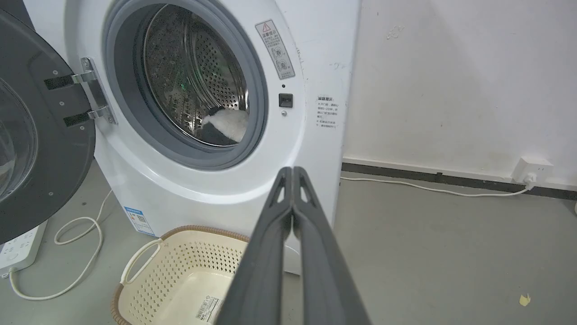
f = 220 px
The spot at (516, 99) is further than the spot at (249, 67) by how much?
roughly 13.5 inches
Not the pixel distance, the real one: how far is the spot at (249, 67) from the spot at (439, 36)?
roughly 26.1 inches
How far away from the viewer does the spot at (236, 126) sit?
roughly 23.3 inches
